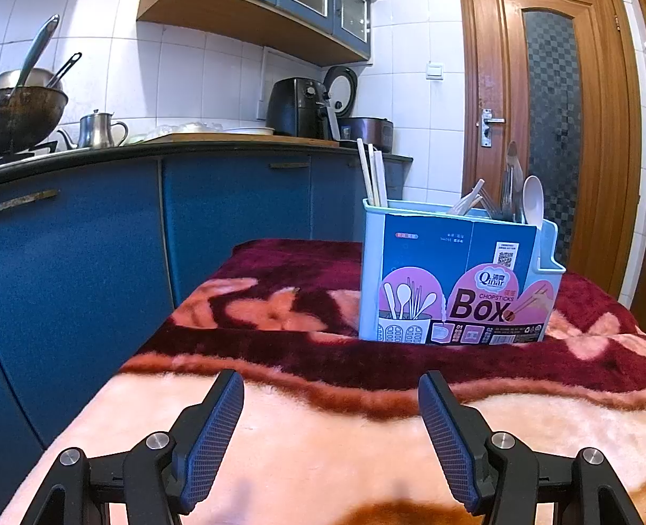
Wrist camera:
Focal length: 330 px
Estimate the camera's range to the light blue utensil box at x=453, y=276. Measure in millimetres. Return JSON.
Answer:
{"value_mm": 234}
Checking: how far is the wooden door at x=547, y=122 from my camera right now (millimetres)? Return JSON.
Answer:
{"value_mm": 1086}
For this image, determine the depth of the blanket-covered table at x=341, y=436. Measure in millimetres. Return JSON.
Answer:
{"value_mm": 162}
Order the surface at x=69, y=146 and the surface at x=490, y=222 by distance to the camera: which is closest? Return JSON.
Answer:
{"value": "surface at x=490, y=222"}
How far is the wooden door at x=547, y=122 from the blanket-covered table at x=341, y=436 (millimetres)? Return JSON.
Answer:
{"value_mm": 1516}
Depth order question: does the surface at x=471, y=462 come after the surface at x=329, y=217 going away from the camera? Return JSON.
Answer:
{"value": false}
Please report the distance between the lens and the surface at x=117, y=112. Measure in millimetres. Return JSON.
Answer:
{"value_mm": 821}
